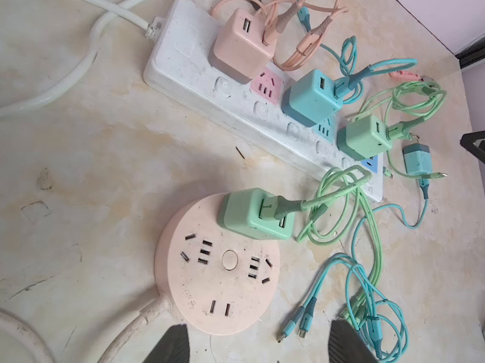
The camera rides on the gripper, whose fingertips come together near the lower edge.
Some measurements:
- delta to the white power strip near [180, 72] (gripper frame): left: 6.1 cm; up: 5.5 cm; forward: 18.0 cm
- the mint green plug near [245, 218] left-right offset relative to the gripper: left: 0.7 cm
- the mint green plug near [245, 218] forward offset from the fingertips along the tool axis: 9.9 cm
